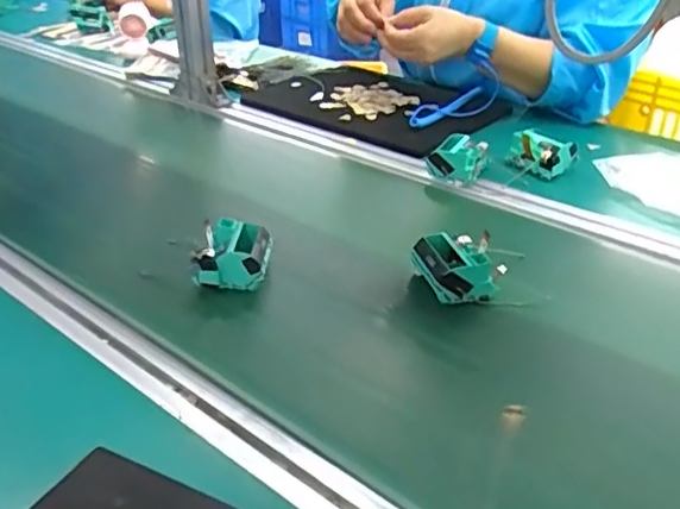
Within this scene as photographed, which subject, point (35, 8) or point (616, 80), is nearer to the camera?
point (616, 80)

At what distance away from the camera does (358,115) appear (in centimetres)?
96.3

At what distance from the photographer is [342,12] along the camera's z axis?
947 mm

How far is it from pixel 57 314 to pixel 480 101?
67.5cm

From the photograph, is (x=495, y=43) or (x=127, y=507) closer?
(x=127, y=507)

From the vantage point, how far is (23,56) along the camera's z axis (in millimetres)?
1410

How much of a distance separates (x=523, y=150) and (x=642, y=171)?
0.494 feet

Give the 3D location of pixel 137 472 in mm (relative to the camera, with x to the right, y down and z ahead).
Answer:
(-124, 134, 408)

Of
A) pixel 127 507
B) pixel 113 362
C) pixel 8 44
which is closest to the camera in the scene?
pixel 127 507

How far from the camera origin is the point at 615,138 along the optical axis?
94.5cm

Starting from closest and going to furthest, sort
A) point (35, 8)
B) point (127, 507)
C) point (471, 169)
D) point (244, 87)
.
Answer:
point (127, 507), point (471, 169), point (244, 87), point (35, 8)

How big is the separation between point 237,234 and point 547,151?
40.1 cm

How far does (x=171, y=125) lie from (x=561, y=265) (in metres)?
0.68

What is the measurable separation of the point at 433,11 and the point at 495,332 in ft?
1.61

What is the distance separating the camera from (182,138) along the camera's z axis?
1.08 m

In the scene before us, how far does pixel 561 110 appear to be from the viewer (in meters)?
0.96

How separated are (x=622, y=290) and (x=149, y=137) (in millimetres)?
780

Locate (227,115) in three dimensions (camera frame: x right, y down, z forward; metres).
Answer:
(-0.172, -0.212, 1.017)

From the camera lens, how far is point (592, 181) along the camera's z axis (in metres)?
0.79

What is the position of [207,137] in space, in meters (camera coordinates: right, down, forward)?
(-0.210, -0.186, 1.056)

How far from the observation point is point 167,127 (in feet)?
3.58

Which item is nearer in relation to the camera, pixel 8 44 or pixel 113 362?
pixel 113 362

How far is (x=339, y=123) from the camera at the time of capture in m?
0.96
